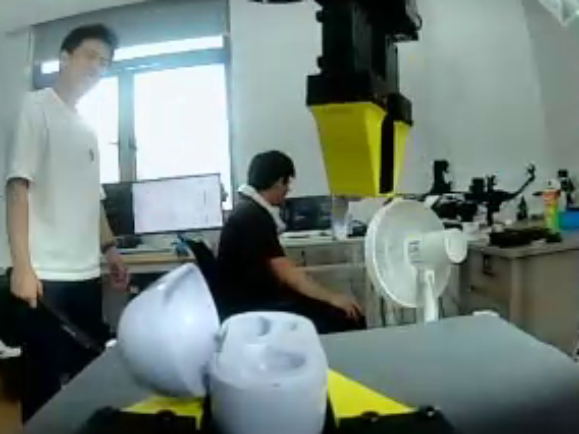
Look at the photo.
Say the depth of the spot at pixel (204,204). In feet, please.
8.4
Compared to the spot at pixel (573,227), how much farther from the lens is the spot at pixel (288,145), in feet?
3.7
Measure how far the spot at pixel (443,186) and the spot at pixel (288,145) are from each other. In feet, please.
3.9
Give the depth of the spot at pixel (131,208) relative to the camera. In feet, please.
8.3
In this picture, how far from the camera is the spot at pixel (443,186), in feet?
6.7
